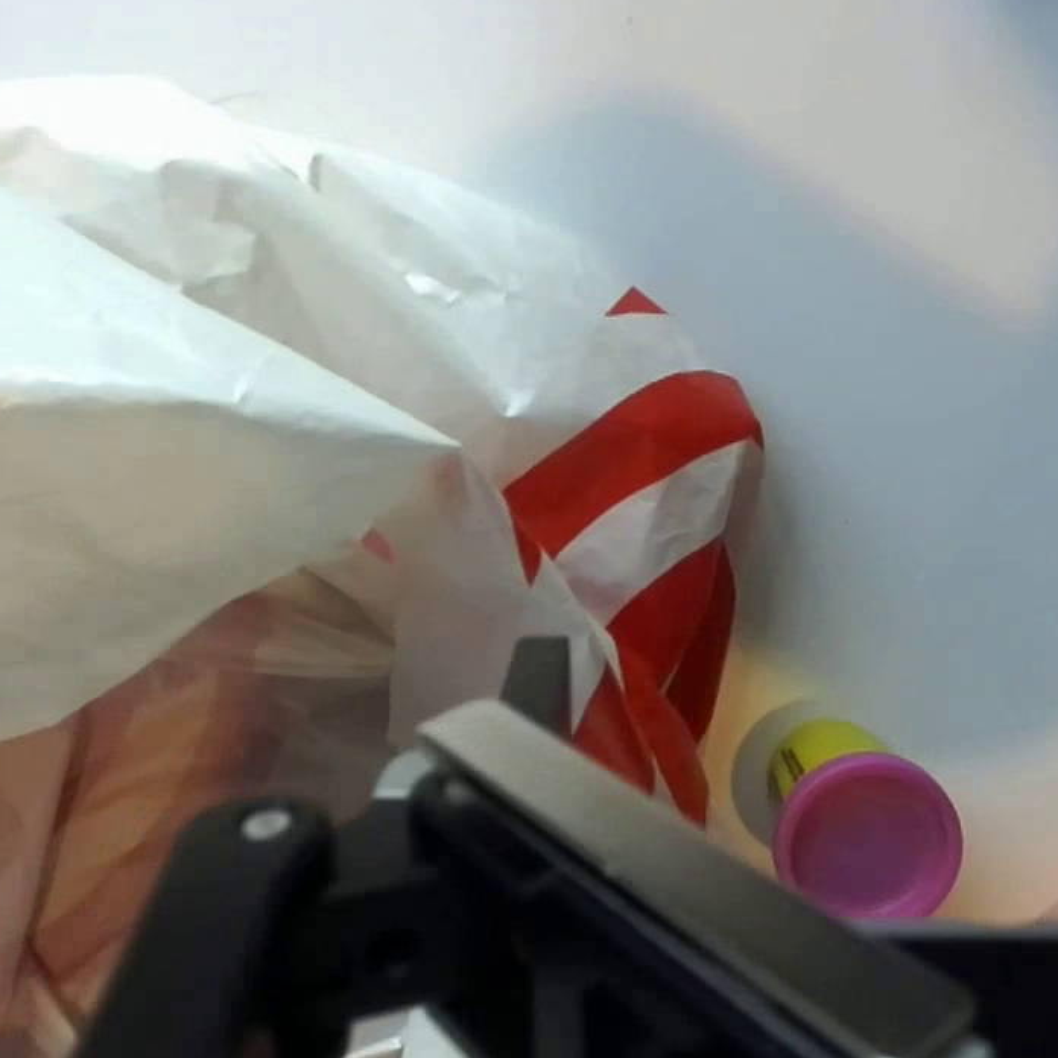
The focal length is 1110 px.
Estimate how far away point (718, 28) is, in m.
0.319
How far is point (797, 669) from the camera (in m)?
0.349
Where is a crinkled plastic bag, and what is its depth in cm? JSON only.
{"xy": [193, 429], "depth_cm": 19.0}
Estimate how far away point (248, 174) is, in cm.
26.6
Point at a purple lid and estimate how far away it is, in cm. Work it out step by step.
Position in the image: (870, 821)
Edge pixels: (776, 835), (961, 835)
Size in pixels = 961 - 776 = 185 px
Real size: about 4.7 cm
Depth = focal length * real size / size in pixels = 1110 * 4.7 / 185 = 28.2 cm
